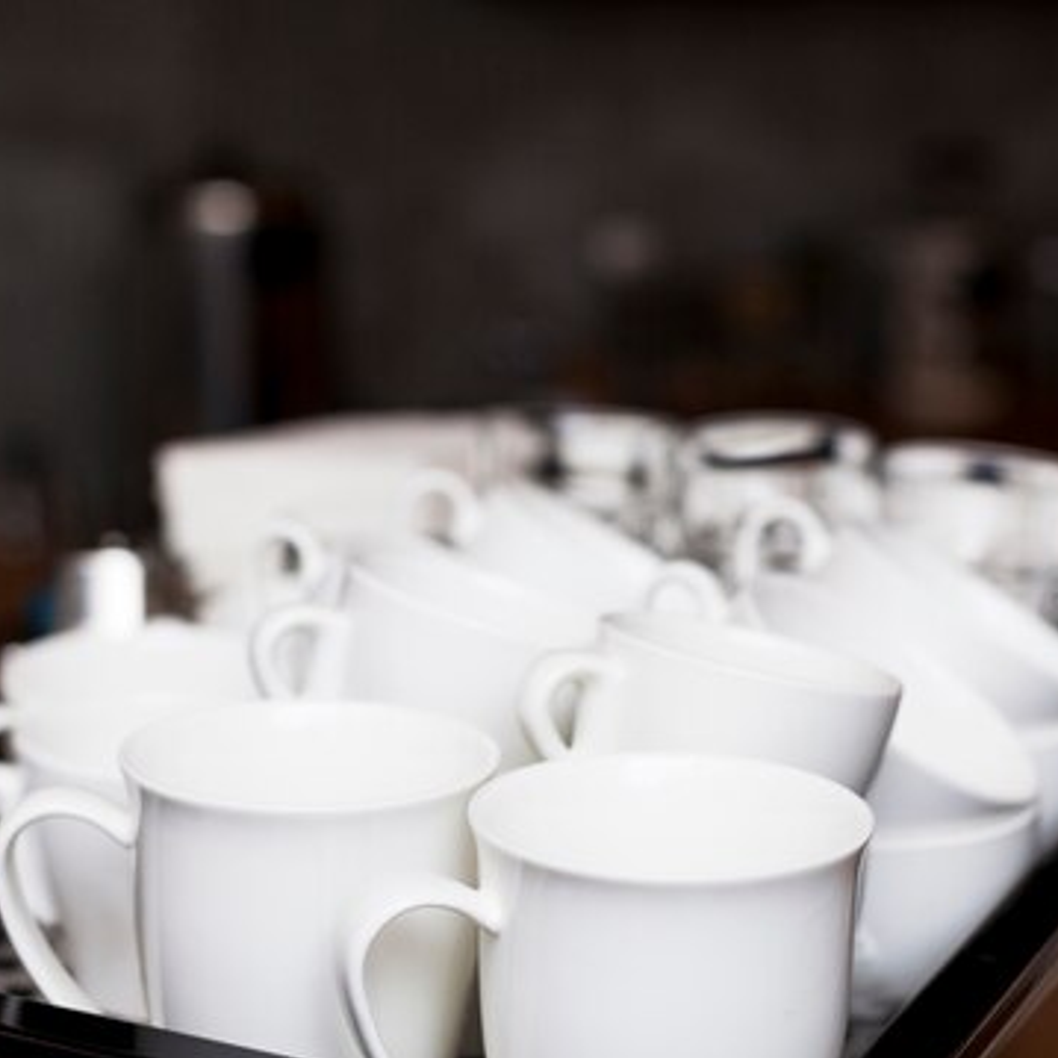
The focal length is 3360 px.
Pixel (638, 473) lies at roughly 105.9 cm from the camera.
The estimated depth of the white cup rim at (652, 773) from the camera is 79.6 cm.
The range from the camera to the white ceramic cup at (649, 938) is 72.0 cm.
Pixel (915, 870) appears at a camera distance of 84.0 cm.
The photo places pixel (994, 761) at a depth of 85.0 cm.
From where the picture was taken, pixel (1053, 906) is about 83.7 cm away.
